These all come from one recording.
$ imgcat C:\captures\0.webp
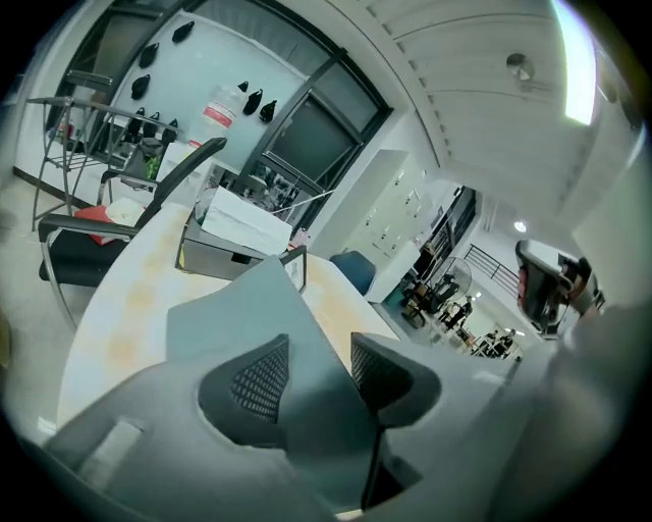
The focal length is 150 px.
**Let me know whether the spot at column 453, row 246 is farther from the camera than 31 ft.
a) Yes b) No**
b) No

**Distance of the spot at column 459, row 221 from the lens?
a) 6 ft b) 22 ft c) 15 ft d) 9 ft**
c) 15 ft

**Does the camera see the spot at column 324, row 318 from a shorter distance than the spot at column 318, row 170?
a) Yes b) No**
a) Yes

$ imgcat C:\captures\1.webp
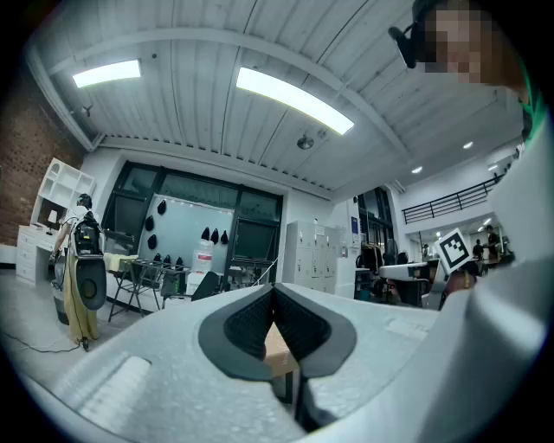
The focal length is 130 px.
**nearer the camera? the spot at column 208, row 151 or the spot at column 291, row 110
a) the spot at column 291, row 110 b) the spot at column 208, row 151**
a) the spot at column 291, row 110

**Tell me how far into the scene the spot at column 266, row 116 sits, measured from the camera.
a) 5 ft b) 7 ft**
a) 5 ft

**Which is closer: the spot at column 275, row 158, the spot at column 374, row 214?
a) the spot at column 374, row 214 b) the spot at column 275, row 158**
b) the spot at column 275, row 158

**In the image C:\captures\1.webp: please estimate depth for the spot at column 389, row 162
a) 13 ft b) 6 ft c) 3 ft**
b) 6 ft

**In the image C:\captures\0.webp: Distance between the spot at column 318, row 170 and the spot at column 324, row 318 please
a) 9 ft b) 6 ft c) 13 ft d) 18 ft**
b) 6 ft

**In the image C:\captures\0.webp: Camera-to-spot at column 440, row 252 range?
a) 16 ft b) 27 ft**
a) 16 ft

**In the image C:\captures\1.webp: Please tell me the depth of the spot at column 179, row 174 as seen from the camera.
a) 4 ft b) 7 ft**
b) 7 ft

